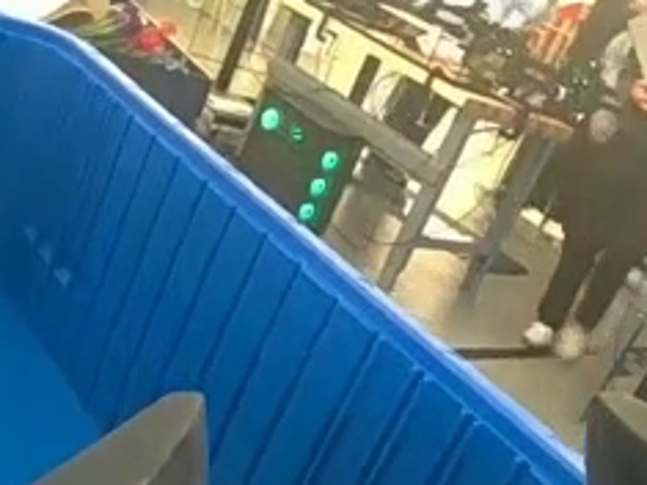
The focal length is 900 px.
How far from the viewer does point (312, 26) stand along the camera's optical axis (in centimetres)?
435.9

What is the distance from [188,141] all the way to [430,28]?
11.907ft

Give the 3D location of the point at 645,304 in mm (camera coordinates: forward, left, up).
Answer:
(3033, -1087, -212)

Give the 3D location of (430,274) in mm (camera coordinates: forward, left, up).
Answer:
(4114, -490, -149)

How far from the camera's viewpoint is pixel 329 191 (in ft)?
12.196

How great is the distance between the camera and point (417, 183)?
3598mm

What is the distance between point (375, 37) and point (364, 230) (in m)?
0.869

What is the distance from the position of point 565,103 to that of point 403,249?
0.923m

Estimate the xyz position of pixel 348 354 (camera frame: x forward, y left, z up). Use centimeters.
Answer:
(42.4, -1.1, -5.3)

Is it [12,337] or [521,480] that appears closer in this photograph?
[521,480]

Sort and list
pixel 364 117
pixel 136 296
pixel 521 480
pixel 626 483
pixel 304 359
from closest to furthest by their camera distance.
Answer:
pixel 626 483, pixel 521 480, pixel 304 359, pixel 136 296, pixel 364 117

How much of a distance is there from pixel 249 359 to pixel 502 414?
0.516 feet

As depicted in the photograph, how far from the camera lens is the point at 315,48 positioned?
442.8cm

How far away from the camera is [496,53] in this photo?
12.568ft

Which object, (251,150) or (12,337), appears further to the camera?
(251,150)

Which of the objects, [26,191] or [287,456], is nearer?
[287,456]

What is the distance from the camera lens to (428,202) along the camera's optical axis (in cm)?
357.3

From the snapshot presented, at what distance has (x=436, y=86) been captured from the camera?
3.534 m

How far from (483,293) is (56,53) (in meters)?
3.638

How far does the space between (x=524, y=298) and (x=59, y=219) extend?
3861mm

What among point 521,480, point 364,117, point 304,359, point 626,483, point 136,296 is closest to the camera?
point 626,483

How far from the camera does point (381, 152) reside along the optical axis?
11.820 ft

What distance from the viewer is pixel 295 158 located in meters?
3.745
